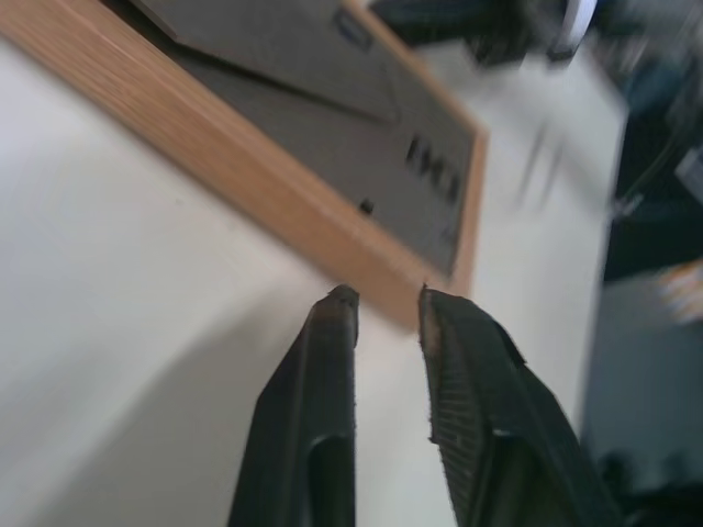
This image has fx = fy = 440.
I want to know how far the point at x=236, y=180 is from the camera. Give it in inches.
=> About 5.0 in
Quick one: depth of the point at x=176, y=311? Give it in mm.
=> About 113 mm
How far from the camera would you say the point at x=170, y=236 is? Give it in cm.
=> About 11.8 cm
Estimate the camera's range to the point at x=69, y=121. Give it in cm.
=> About 11.3 cm
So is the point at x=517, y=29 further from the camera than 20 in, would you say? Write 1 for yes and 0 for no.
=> 0
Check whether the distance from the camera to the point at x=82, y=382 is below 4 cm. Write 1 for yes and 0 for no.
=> 0
